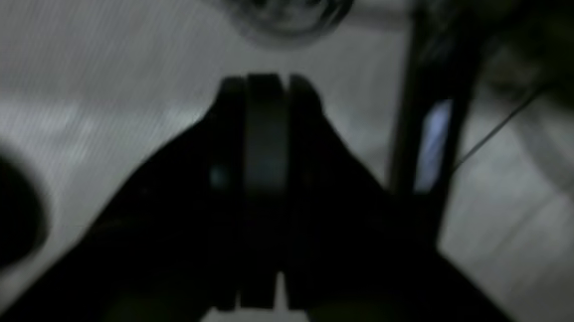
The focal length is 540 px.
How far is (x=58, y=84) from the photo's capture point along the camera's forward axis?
207mm

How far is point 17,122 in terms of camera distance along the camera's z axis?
21.5 cm

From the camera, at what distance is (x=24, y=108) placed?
21.2 cm

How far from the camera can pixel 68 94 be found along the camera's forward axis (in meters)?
0.209

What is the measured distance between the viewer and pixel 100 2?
0.630 feet

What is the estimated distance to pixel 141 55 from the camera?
20.1 cm

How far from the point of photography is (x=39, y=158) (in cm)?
22.2

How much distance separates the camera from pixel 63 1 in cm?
19.2

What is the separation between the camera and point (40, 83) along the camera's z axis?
0.679ft
